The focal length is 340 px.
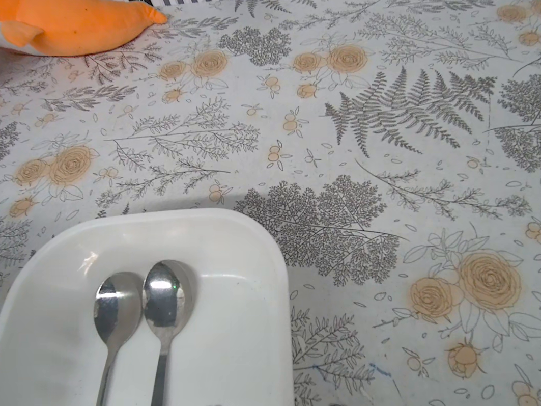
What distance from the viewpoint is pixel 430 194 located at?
26.5cm

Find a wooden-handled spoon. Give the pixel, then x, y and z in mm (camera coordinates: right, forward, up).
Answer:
(167, 296), at (-69, 227, -59)

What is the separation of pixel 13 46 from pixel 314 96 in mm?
323

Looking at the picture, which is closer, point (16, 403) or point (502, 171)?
point (16, 403)

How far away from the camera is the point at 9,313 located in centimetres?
18.7

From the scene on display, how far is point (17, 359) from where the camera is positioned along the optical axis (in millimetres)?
185

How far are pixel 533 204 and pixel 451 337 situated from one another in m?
0.117

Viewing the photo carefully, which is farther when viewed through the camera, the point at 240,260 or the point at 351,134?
the point at 351,134

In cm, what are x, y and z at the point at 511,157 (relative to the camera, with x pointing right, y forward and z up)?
(19.1, 27.2, 3.3)

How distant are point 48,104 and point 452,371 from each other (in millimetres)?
439

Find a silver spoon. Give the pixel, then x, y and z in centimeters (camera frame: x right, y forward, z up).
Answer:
[112, 307], at (-10.7, 22.8, -6.6)

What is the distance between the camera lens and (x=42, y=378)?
0.197 metres

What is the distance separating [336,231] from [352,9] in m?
0.260

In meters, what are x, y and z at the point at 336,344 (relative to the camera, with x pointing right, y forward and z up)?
(0.043, 0.217, -0.087)

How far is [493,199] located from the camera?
0.255 m

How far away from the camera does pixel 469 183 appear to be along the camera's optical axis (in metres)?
0.265

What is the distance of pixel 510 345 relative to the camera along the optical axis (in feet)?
0.668

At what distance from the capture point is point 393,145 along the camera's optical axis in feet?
0.962

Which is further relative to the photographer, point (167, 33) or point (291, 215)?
point (167, 33)
